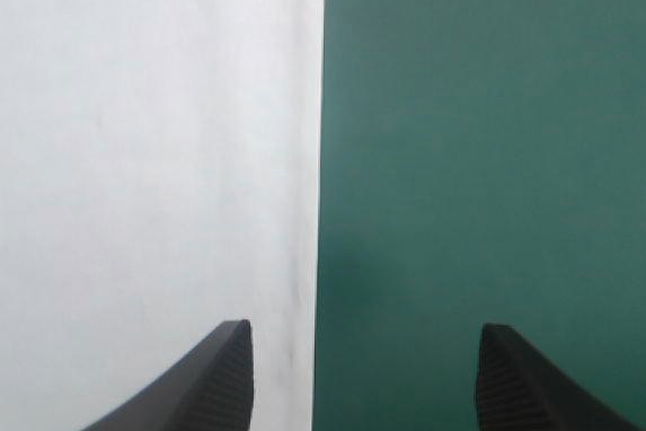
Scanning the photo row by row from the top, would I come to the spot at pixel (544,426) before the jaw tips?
no

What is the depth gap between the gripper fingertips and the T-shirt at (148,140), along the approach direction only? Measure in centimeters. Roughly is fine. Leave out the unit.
13

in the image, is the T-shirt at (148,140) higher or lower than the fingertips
higher

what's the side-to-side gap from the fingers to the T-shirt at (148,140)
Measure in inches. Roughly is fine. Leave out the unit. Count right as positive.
-4

